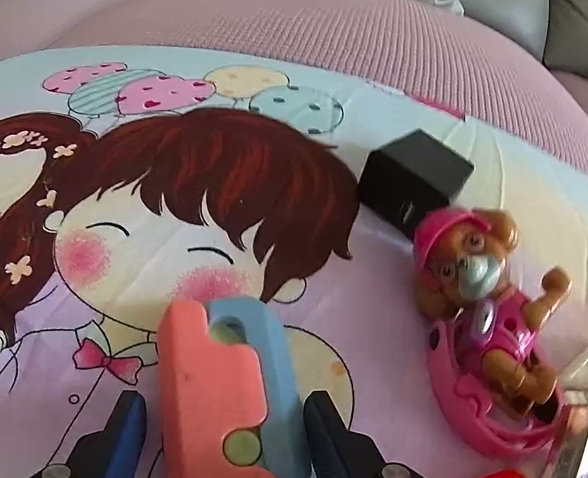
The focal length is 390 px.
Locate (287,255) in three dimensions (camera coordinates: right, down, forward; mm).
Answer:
(-3, 7, 156)

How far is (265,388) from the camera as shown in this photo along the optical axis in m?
0.107

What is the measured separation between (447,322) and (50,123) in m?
0.238

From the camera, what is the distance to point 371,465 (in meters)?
0.078

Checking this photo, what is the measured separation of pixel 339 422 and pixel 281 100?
0.200 m

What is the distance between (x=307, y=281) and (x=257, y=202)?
4.5cm

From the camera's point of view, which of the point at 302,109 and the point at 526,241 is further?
the point at 302,109

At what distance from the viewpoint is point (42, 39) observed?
0.425 metres

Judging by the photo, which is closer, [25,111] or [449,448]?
[449,448]

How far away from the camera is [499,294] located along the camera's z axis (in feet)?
0.397

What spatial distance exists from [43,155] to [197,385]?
161 mm

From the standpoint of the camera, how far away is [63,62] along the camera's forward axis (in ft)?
0.917

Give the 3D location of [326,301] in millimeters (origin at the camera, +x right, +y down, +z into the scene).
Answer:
(12, 23, 145)

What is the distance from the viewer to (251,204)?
0.171m

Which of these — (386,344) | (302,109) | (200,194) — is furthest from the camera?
(302,109)

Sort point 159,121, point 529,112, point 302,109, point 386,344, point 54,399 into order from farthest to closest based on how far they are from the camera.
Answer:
1. point 529,112
2. point 302,109
3. point 159,121
4. point 386,344
5. point 54,399

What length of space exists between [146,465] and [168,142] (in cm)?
15.7

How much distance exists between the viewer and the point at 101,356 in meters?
0.120

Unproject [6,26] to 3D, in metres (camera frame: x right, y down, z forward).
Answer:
(-0.470, -0.409, 0.474)

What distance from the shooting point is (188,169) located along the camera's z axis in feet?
0.593

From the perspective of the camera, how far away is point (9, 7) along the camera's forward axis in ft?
1.834

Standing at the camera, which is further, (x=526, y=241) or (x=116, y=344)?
(x=526, y=241)

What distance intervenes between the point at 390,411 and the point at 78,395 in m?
0.108
